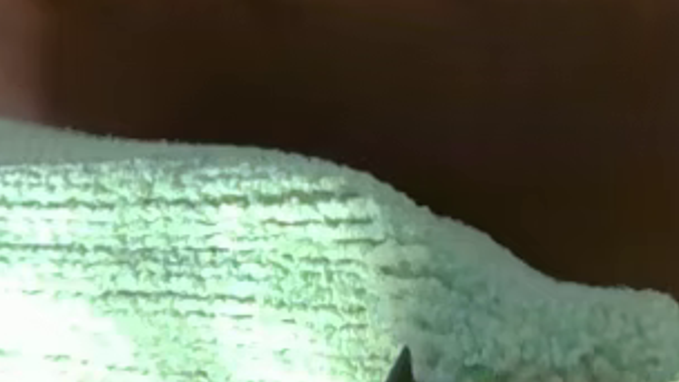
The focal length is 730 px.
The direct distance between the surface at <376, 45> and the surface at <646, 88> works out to 0.11 m.
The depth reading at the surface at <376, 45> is 0.30 m.
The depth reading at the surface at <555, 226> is 0.28 m.
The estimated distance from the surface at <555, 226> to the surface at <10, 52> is 0.27 m.
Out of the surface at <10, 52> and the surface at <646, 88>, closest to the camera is the surface at <646, 88>.
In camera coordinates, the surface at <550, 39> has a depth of 0.27 m.
